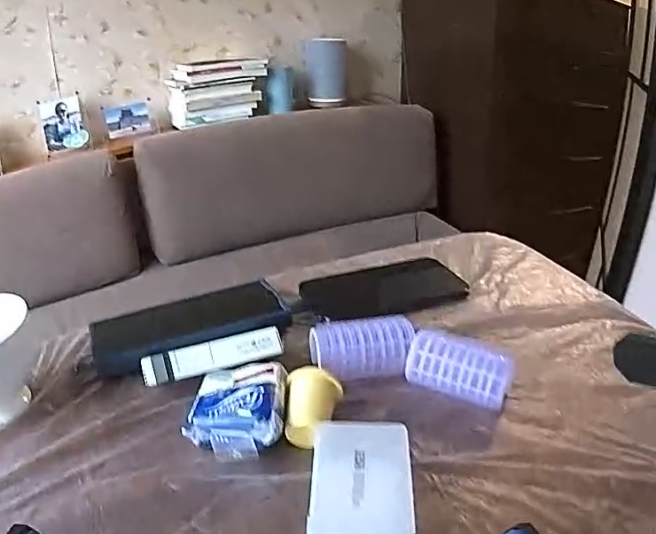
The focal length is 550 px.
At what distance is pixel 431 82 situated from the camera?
5.731 ft

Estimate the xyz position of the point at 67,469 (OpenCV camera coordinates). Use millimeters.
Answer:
(-155, 116, 279)

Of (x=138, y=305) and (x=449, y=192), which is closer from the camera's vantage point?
(x=138, y=305)

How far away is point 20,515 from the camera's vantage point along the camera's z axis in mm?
244

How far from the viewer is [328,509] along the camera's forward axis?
9.30 inches

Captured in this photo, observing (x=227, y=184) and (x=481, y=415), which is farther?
(x=227, y=184)

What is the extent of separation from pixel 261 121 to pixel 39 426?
1242mm

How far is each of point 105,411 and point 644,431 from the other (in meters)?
0.37

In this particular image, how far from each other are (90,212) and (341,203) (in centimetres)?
71.0

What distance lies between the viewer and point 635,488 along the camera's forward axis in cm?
27.7

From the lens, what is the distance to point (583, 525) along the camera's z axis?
0.834 ft

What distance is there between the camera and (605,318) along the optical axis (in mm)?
444

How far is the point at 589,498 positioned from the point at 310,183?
1.33m

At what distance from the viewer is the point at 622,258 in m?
1.16

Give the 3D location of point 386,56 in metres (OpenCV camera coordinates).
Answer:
(0.223, -0.767, 1.850)

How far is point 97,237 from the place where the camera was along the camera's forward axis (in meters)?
1.27

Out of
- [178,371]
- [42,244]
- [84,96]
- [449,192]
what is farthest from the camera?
[449,192]

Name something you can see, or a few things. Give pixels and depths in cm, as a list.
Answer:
- small yellow cup (311,399): 30.3 cm
- brown sofa (114,233): 130.3 cm
- white box (214,357): 33.0 cm
- blue-white packet (236,411): 28.9 cm
